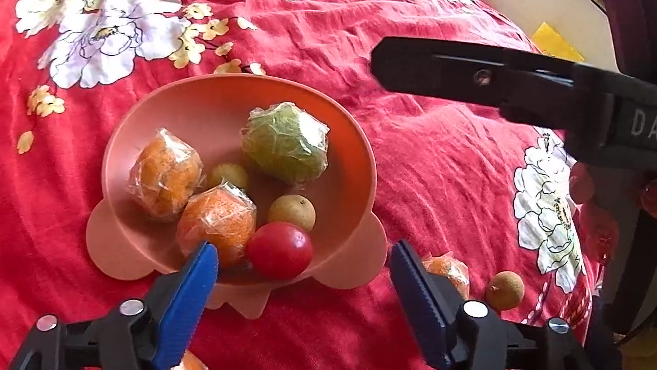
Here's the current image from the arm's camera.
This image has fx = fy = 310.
To slide the orange at [221, 215] away from the centre of the photo, which side of it should you push on, right or left?
a) left
b) right
b
Pulling the orange at [221, 215] to centre it in the picture: is the trailing edge its left or right side?
a) left
b) right
a
